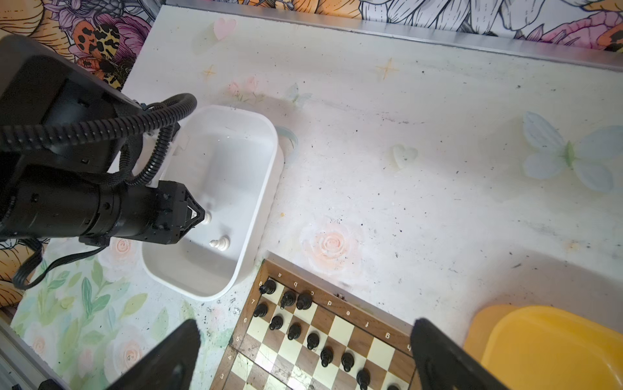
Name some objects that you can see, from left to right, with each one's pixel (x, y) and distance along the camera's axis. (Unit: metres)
white chess piece: [222, 244], 0.340 m
white plastic bin: [230, 160], 0.374 m
black chess piece: [261, 310], 0.299 m
black chess piece: [269, 287], 0.301 m
black chess piece: [276, 323], 0.290 m
black chess piece: [288, 299], 0.291 m
black chess piece: [294, 330], 0.285 m
black chess piece: [304, 301], 0.286 m
black chess piece: [313, 339], 0.278 m
wooden chessboard: [324, 345], 0.278 m
black chess piece: [326, 355], 0.270 m
black chess piece: [347, 359], 0.265 m

